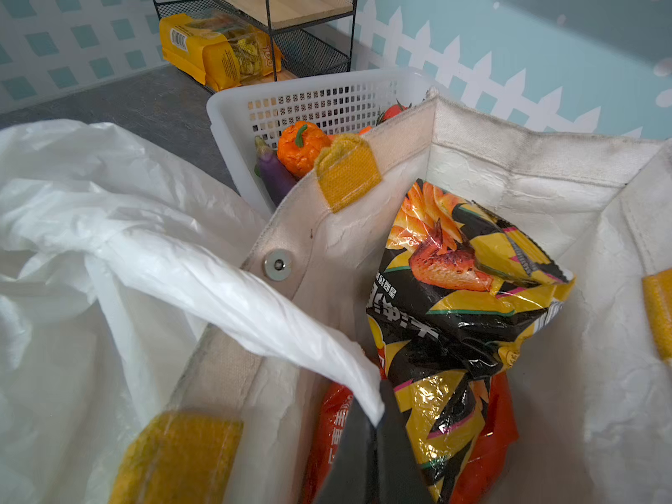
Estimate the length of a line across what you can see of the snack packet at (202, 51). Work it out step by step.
Physical size ≈ 18.5 cm
Edge pixels: (164, 57), (269, 41)
Size in pixels = √((269 - 164)² + (57 - 41)²) = 106 px
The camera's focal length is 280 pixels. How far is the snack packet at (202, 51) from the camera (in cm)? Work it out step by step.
Distance = focal length · physical size / size in pixels = 280 · 18.5 / 106 = 48.9 cm
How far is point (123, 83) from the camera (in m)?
0.492
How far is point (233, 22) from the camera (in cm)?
50.3
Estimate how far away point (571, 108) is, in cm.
43.3
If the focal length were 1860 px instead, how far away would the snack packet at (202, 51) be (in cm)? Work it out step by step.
Distance = focal length · physical size / size in pixels = 1860 · 18.5 / 106 = 324.6 cm
